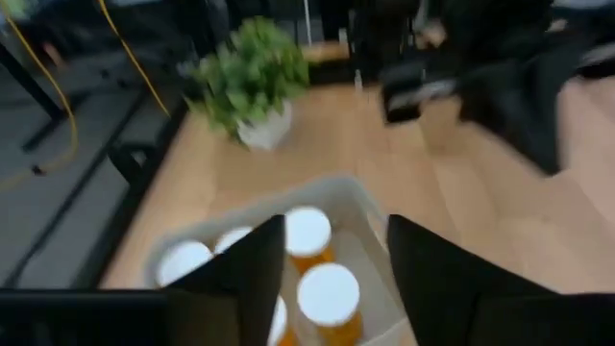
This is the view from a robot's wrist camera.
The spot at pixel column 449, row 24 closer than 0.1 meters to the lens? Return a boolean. false
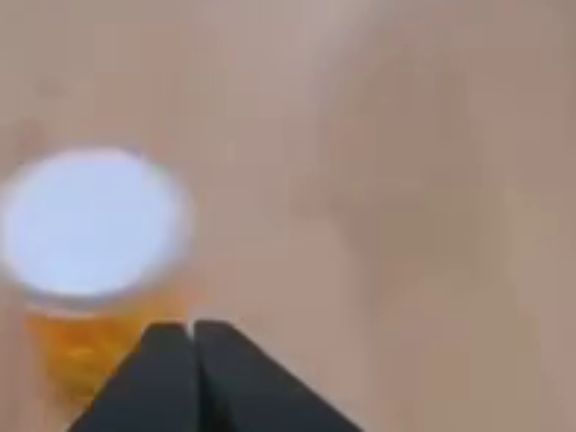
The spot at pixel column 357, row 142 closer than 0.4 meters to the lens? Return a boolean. true
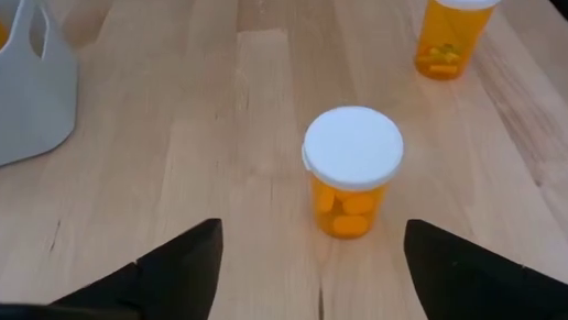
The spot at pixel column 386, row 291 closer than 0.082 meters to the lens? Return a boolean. false
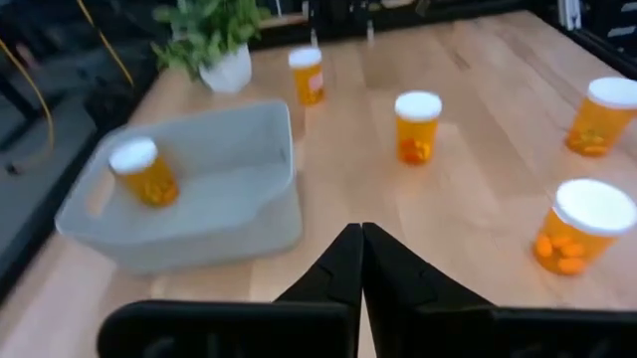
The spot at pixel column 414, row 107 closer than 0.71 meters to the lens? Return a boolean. true
